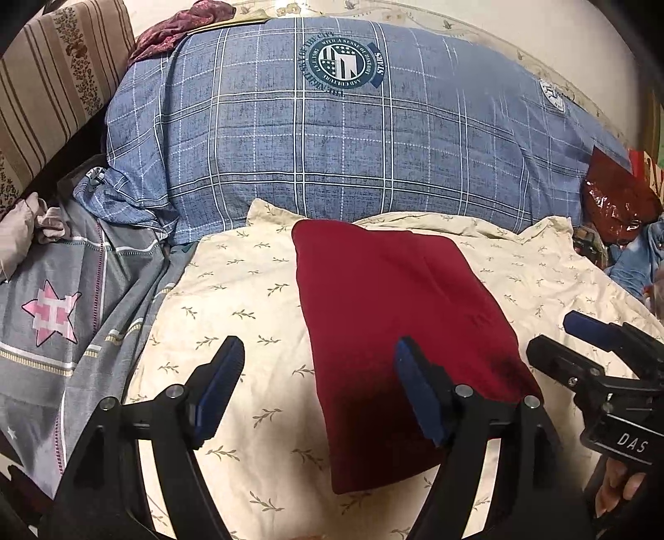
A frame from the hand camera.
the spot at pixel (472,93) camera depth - 0.348 m
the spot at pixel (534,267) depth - 0.327 m
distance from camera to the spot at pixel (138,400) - 0.179 m
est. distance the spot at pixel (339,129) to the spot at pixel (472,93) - 0.294 m
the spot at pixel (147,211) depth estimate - 0.382 m
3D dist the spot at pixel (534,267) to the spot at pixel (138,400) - 0.582 m
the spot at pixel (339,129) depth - 0.390 m
